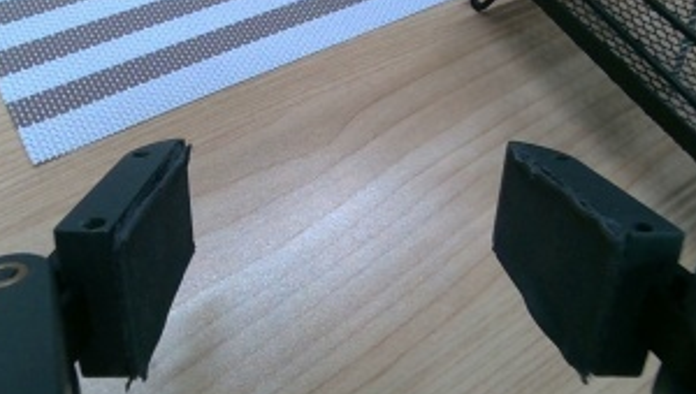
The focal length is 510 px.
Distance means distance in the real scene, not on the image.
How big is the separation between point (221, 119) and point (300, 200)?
3.9cm

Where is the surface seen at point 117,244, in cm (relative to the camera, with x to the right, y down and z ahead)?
(-3.3, 0.7, 6.9)

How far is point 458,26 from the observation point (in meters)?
0.203

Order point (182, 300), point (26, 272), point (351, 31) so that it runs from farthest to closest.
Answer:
point (351, 31)
point (182, 300)
point (26, 272)

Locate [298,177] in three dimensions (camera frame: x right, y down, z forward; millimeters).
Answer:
(-16, -6, 159)

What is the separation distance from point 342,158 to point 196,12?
0.264 ft

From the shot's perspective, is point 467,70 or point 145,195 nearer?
point 145,195

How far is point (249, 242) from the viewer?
0.146 meters

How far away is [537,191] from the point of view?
3.61 inches

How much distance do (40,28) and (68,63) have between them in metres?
0.019

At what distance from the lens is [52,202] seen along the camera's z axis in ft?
0.459

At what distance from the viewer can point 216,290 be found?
5.44 inches

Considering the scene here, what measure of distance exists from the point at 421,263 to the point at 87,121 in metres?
0.113

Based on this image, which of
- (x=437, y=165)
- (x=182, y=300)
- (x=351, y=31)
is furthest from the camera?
(x=351, y=31)

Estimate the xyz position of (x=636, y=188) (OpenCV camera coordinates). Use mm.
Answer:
(100, -3, 182)

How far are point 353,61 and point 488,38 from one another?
5.8 cm

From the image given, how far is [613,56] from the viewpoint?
0.168 meters

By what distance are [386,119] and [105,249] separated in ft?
0.398

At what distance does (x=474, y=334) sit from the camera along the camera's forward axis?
0.146 m

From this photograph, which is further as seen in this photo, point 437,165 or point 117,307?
point 437,165

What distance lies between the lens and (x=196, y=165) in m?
0.154

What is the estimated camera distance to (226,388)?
5.03 inches

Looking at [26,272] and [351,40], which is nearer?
[26,272]
